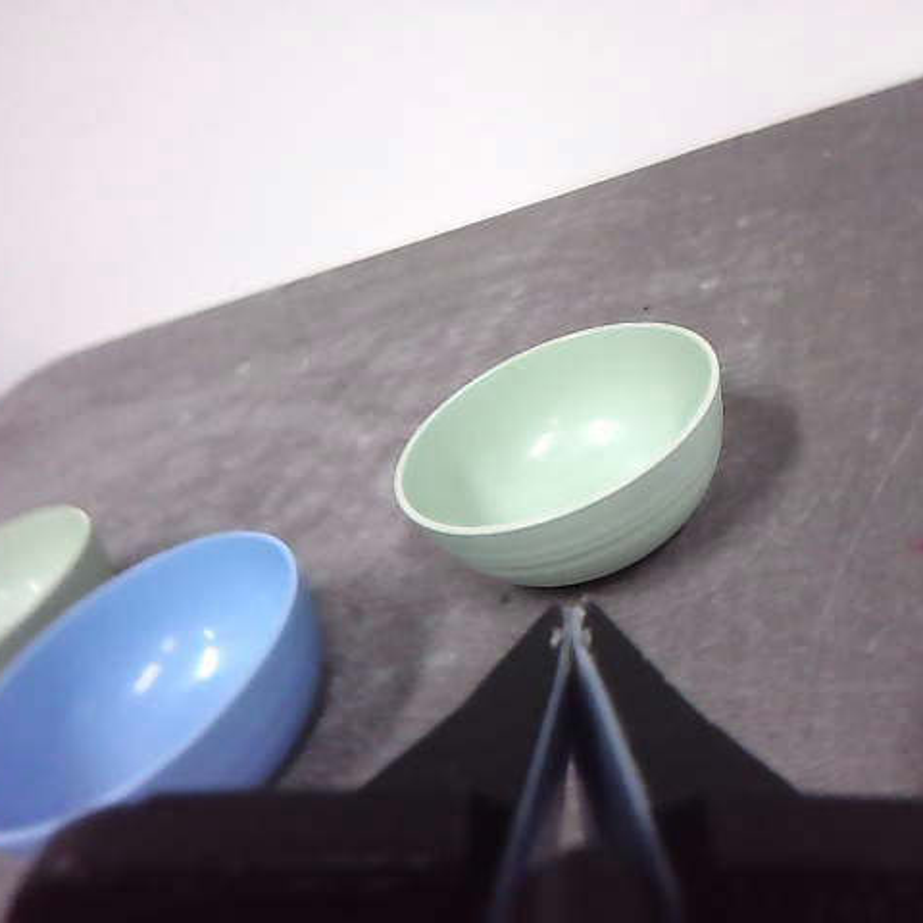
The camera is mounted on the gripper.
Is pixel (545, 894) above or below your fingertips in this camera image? below
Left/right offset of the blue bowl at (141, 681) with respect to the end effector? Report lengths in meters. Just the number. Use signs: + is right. -0.181
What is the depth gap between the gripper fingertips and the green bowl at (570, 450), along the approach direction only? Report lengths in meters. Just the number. 0.259
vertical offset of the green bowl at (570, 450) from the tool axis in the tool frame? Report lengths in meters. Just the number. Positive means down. 0.069
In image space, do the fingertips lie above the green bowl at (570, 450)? no
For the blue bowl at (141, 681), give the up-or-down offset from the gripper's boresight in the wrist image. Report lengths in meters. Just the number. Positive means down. 0.147
